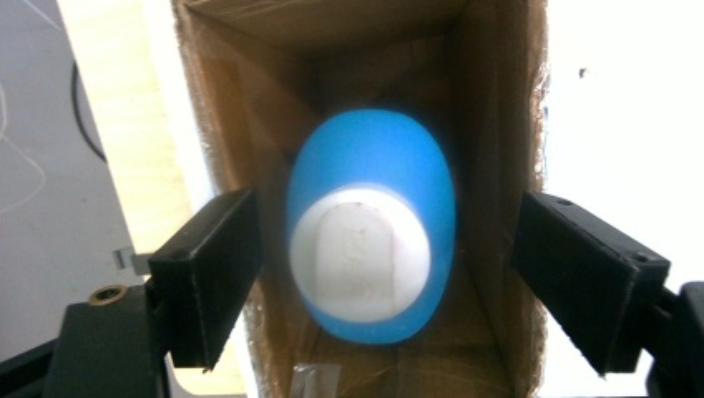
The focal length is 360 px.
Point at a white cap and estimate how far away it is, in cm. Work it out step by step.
Position in the image: (361, 246)
Opposite edges: (291, 254), (429, 254)
Span in pixels = 429 − 291 = 138 px
Real span ≈ 3.1 cm
Depth = focal length × real span / span in pixels = 360 × 3.1 / 138 = 8.1 cm
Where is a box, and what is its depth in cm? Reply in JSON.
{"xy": [291, 62], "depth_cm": 19.7}
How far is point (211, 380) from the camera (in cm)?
34.9
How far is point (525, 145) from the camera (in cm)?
10.3
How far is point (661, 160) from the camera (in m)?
0.24
